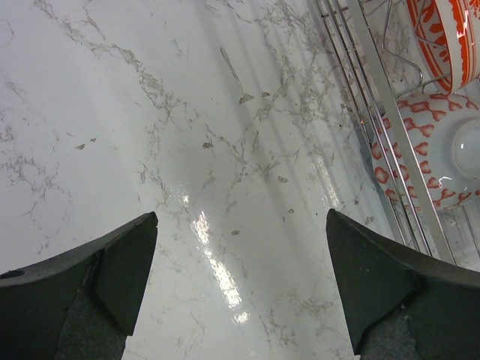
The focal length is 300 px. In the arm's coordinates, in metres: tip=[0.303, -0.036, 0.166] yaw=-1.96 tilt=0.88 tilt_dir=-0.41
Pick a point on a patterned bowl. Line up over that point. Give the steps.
Patterned bowl: at (442, 123)
Spot straight below the gripper: (238, 199)
Gap right in the picture ≈ 0.166 m
Gap up in the picture ≈ 0.066 m
Picture right, in the arm's axes = (cos(yaw), sin(yaw)) = (cos(-1.96), sin(-1.96)) = (-0.379, -0.925)
Picture up, in the arm's axes = (-sin(yaw), cos(yaw)) = (0.925, -0.379)
Move = gap right * picture right + gap up * picture up = 0.166 * (-0.379, -0.925) + 0.066 * (0.925, -0.379) = (-0.002, -0.179) m
Goal = tip + move = (0.303, -0.036) + (-0.002, -0.179) = (0.301, -0.215) m
Length of the move = sqrt((-0.002)^2 + (-0.179)^2) = 0.179 m
Lined up before moving (within 0.02 m)? 0.179 >= 0.02, so no
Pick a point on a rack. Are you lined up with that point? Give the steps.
Rack: at (382, 99)
Spot straight below the gripper: (238, 199)
Gap right in the picture ≈ 0.101 m
Gap up in the picture ≈ 0.076 m
Picture right, in the arm's axes = (cos(yaw), sin(yaw)) = (cos(-1.96), sin(-1.96)) = (-0.379, -0.925)
Picture up, in the arm's axes = (-sin(yaw), cos(yaw)) = (0.925, -0.379)
Move = gap right * picture right + gap up * picture up = 0.101 * (-0.379, -0.925) + 0.076 * (0.925, -0.379) = (0.032, -0.122) m
Goal = tip + move = (0.303, -0.036) + (0.032, -0.122) = (0.335, -0.158) m
Length of the move = sqrt(0.032^2 + (-0.122)^2) = 0.126 m
Lined up (within 0.02 m)? 0.126 >= 0.02, so no
